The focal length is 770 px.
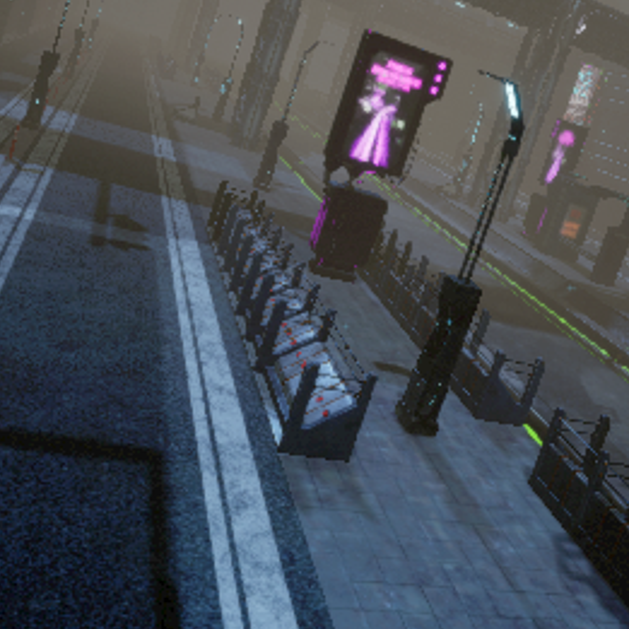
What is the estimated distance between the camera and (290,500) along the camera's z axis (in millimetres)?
9821

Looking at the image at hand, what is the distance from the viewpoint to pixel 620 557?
998 centimetres

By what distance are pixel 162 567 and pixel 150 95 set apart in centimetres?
3913

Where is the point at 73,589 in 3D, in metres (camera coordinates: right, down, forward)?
(-2.02, 2.29, 7.60)

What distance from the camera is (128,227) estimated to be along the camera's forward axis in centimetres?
1824

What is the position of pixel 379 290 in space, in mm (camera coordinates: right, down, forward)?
(1684, -709, 19044)

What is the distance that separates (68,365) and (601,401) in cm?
1430

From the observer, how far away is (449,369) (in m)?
12.2

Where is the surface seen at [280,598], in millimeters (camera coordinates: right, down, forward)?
(-249, 2657, 8197)

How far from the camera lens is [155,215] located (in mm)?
19913

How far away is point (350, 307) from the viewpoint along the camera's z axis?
17672 millimetres

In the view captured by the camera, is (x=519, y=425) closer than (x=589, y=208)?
Yes

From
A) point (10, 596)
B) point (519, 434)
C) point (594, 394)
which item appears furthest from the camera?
point (594, 394)

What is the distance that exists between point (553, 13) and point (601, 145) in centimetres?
1939

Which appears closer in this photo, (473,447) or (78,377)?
(78,377)

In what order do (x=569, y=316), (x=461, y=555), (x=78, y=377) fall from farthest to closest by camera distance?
(x=569, y=316) > (x=78, y=377) > (x=461, y=555)

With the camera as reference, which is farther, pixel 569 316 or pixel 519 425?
pixel 569 316

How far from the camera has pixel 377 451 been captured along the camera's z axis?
1159 centimetres

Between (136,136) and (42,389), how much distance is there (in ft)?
68.7

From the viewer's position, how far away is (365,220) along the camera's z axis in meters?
19.0

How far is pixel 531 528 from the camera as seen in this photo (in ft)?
35.4

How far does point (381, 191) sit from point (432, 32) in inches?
1266

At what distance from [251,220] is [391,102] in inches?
178
